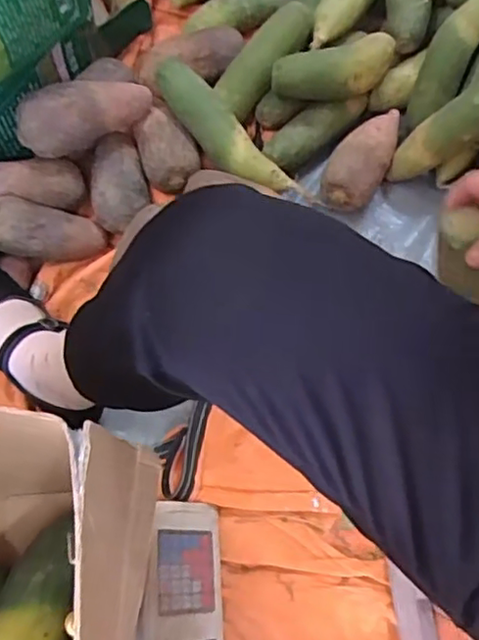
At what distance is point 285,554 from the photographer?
65.1cm

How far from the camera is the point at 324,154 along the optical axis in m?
0.828

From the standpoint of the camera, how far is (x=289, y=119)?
83.3 centimetres

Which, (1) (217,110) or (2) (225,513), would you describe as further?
(1) (217,110)

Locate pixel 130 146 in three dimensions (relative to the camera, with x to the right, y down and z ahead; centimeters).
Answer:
(-14.2, -22.4, 81.4)

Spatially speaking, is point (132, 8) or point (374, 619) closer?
point (374, 619)

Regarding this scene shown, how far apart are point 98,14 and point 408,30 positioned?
0.441m

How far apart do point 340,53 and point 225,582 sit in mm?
647

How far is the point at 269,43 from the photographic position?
0.811 meters

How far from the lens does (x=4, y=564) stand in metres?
0.515

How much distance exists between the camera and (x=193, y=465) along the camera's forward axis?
2.125 ft

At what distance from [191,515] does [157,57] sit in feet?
1.936

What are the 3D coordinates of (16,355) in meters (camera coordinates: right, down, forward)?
(-0.224, 0.036, 0.614)

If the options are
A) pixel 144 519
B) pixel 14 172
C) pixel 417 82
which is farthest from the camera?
pixel 417 82

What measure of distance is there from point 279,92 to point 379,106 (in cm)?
15.4

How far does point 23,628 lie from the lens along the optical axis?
0.439 m

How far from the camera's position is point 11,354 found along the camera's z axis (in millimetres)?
618

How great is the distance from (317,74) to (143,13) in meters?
0.269

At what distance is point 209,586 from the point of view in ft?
2.018

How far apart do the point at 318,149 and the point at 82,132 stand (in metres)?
0.299

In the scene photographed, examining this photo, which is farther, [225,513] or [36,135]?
[36,135]

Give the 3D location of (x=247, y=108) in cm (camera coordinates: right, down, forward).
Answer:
(1.0, -27.9, 83.6)

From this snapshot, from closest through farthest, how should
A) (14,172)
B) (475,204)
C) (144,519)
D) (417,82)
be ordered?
(144,519), (475,204), (14,172), (417,82)
